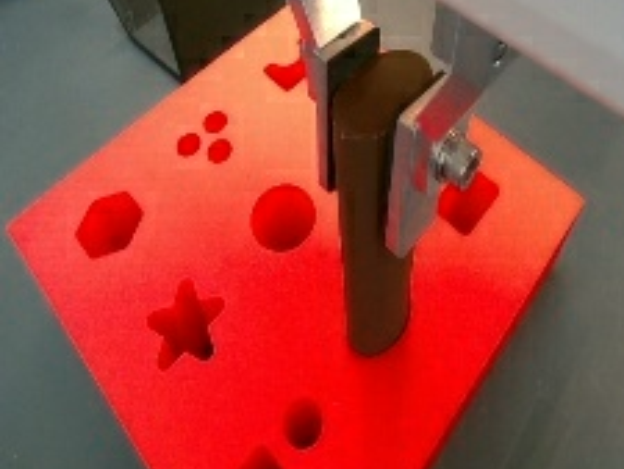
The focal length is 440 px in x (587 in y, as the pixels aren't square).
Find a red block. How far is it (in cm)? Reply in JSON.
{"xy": [287, 456], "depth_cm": 18.3}
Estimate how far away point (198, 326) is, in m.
0.231
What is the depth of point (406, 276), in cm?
17.6
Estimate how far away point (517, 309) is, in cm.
21.0
